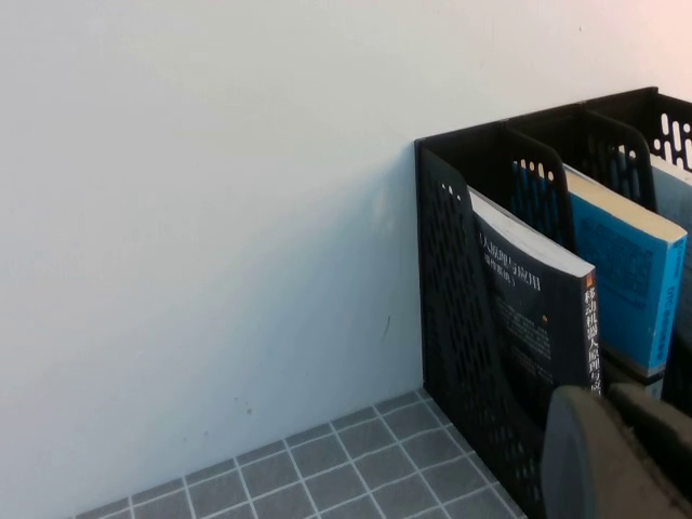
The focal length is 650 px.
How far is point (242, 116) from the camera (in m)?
0.508
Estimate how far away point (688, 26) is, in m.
0.646
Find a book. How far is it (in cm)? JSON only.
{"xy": [635, 248], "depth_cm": 46.7}
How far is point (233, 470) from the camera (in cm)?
64.2
